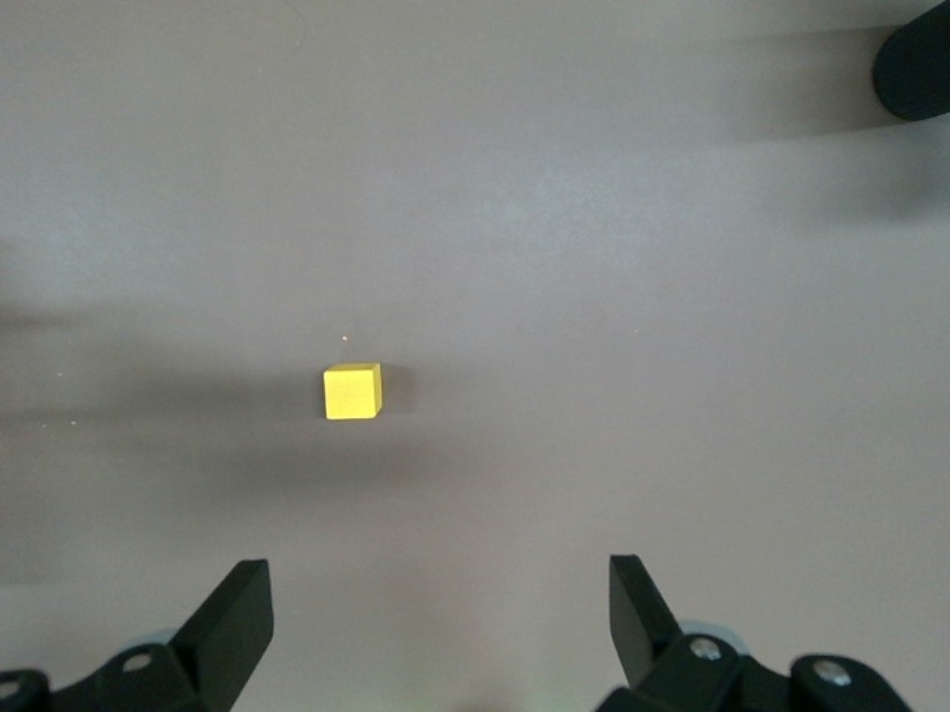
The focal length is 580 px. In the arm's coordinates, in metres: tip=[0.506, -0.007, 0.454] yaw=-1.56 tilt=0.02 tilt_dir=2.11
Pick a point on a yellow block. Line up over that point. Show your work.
Yellow block: pixel (351, 384)
Going straight down, the gripper lands at: (470, 361)
Gap right in the picture ≈ -0.116 m
Gap up in the picture ≈ -0.015 m
Picture right, in the arm's axes = (cos(yaw), sin(yaw)) = (cos(-1.56), sin(-1.56)) = (0.011, -1.000)
Picture up, in the arm's axes = (-sin(yaw), cos(yaw)) = (1.000, 0.011)
Move = gap right · picture right + gap up · picture up = -0.116 · (0.011, -1.000) + (-0.015) · (1.000, 0.011) = (-0.016, 0.116) m
Goal = tip + move = (0.506, -0.007) + (-0.016, 0.116) = (0.490, 0.109) m
Distance to move = √((-0.016)² + 0.116²) = 0.117 m
Lined up to begin with (within 0.02 m)? 0.117 ≥ 0.02, so no
